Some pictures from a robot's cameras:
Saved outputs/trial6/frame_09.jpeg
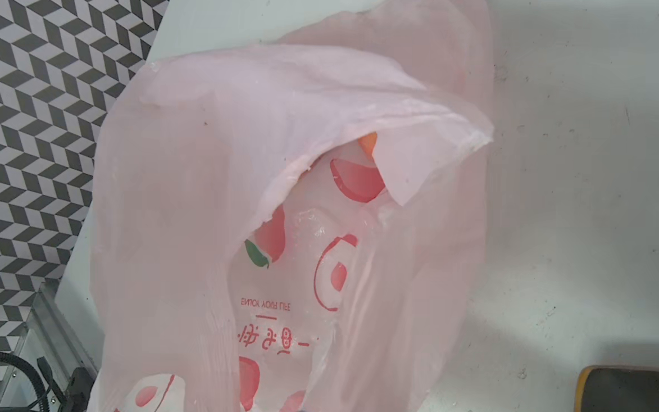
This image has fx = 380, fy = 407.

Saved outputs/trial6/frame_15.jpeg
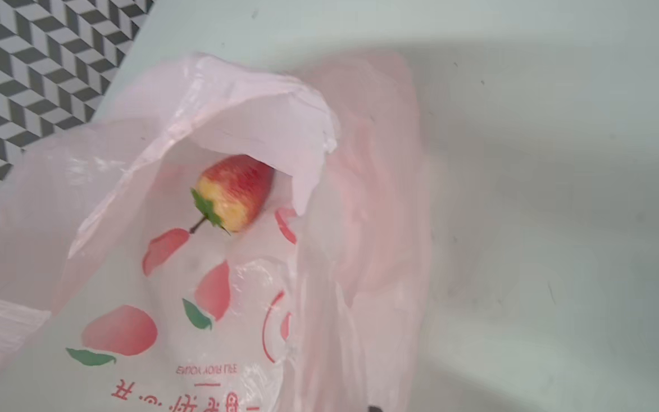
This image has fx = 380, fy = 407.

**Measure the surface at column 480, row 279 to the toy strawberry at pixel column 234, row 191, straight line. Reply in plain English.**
Best guess: 17.4 centimetres.

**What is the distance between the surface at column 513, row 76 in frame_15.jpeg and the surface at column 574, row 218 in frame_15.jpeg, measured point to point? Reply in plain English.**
Looks like 10.2 centimetres.

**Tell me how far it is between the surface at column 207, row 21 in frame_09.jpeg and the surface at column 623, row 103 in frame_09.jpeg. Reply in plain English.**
It comes to 43.0 centimetres.

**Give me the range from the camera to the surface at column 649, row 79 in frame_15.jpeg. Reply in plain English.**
It's roughly 23.7 centimetres from the lens.

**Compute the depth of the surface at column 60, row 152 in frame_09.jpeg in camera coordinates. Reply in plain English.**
It's 54.0 centimetres away.

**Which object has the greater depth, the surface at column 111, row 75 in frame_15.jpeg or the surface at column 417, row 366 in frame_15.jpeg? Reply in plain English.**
My answer is the surface at column 111, row 75 in frame_15.jpeg.

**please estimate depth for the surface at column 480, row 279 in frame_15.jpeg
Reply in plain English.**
About 23.3 centimetres from the camera.

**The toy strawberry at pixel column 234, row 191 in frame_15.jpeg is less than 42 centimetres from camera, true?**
Yes.

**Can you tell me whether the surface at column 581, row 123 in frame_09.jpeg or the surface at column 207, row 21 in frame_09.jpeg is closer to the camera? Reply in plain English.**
The surface at column 581, row 123 in frame_09.jpeg is in front.

